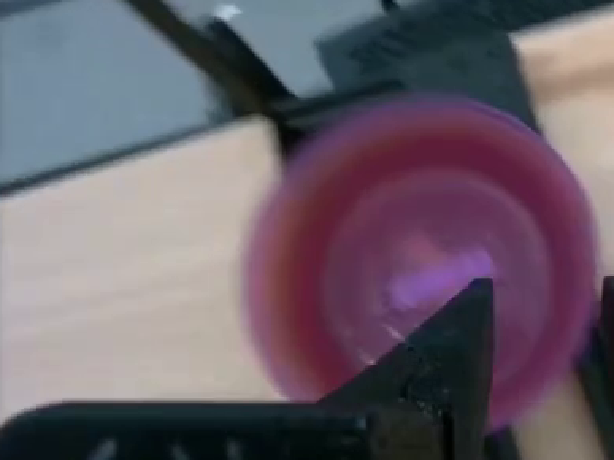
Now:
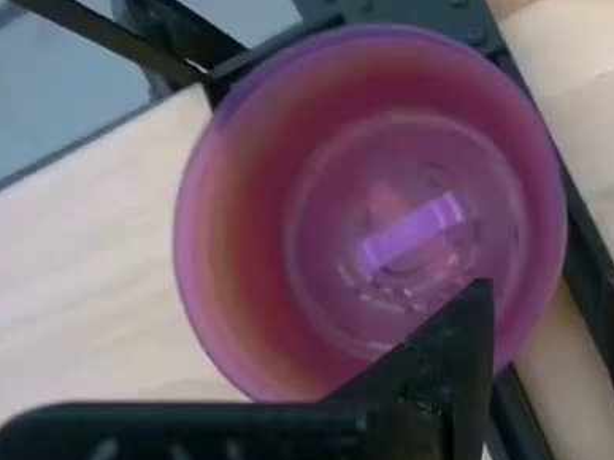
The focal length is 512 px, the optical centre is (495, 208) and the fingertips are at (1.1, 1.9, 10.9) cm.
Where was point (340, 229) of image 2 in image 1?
[377, 266]
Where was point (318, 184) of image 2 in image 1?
[363, 223]
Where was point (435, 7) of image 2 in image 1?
[486, 86]
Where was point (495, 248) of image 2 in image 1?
[516, 306]
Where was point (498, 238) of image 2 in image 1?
[524, 295]
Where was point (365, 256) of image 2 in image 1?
[396, 294]
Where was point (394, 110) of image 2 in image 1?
[442, 169]
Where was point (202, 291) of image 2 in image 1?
[256, 301]
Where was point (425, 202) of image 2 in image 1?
[457, 253]
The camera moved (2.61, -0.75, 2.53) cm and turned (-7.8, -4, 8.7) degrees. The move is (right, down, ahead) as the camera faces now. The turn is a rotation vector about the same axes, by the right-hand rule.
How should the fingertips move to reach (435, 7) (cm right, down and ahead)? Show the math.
Match in image 1: (486, 86)
Lens distortion: small
With the camera's turn undone = (486, 86) rotated by (7.8, 4, -8.7) degrees = (497, 10)
Parallax in x = 497 - 435 = 62 px
Pixels from centre = 497 - 495 = 2 px
Depth = (focal length · move right - pixels from centre · move ahead) / parallax = (512 · 2.61 - 2 · 2.53) / 62 = (1336.32 - 5.06) / 62 = 1331.26 / 62 = 21.5 cm
Right of the camera = (x - centre x) · depth / focal length = (435 - 495) · 21.5 / 512 = -2.5 cm
Down from the camera = (y - centre y) · depth / focal length = (7 - 208) · 21.5 / 512 = -8.4 cm
Offset = (right, down, depth) - fingertips = (-2.5, -8.4, 21.5) - (1.1, 1.9, 10.9) = (-3.6, -10.3, 10.6) cm
Between the fingers? no
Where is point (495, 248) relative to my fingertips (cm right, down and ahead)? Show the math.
Match in image 1: (516, 306)
Lens distortion: small
With the camera's turn undone = (516, 306) rotated by (7.8, 4, -8.7) degrees = (560, 229)
Parallax in x = 560 - 495 = 65 px
Pixels from centre = 560 - 495 = 65 px
Depth = (focal length · move right - pixels from centre · move ahead) / parallax = (512 · 2.61 - 65 · 2.53) / 65 = (1336.32 - 164.45) / 65 = 1171.87 / 65 = 18.0 cm
Right of the camera = (x - centre x) · depth / focal length = (495 - 495) · 18.0 / 512 = 0.0 cm
Down from the camera = (y - centre y) · depth / focal length = (248 - 208) · 18.0 / 512 = 1.4 cm
Offset = (right, down, depth) - fingertips = (0.0, 1.4, 18.0) - (1.1, 1.9, 10.9) = (-1.1, -0.5, 7.1) cm
Between the fingers? no
